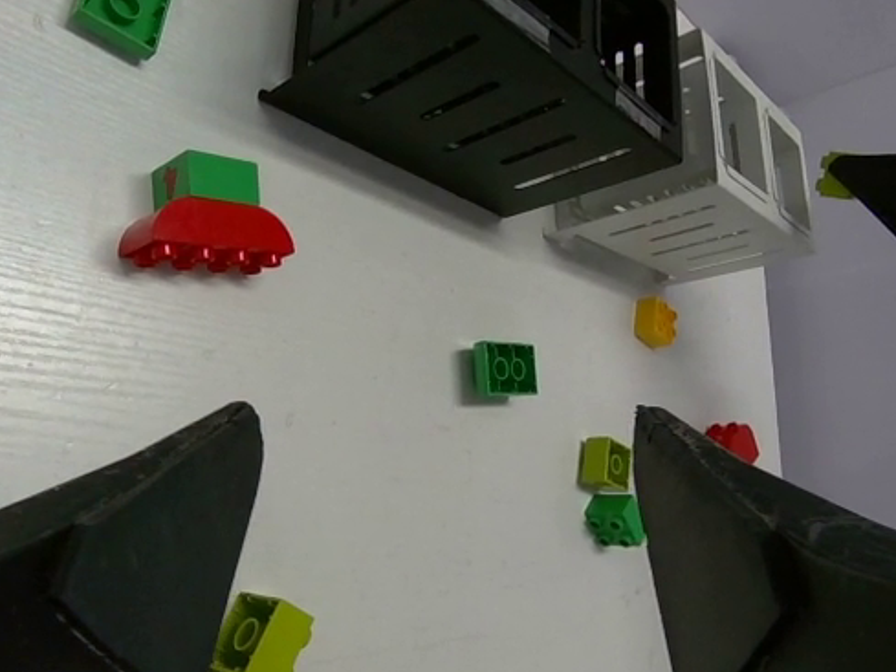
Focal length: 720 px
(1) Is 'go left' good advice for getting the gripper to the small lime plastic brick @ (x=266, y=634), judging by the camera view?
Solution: Yes.
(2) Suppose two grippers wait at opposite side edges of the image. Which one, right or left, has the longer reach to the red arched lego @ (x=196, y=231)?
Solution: Right.
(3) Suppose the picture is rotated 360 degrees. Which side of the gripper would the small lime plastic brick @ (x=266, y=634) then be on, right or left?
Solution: Left.
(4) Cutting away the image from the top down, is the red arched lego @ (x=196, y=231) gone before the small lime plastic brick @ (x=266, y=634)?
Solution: Yes.
